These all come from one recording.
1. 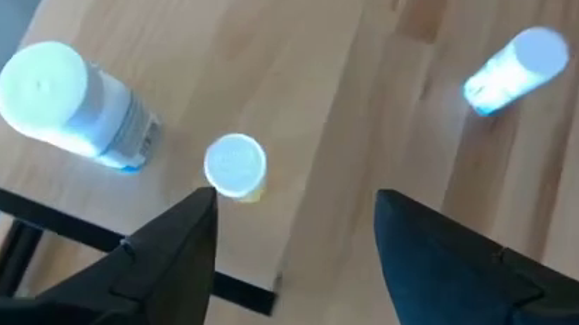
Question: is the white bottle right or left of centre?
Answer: left

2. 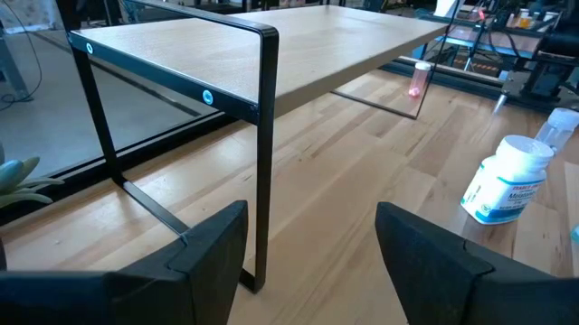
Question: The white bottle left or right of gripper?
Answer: right

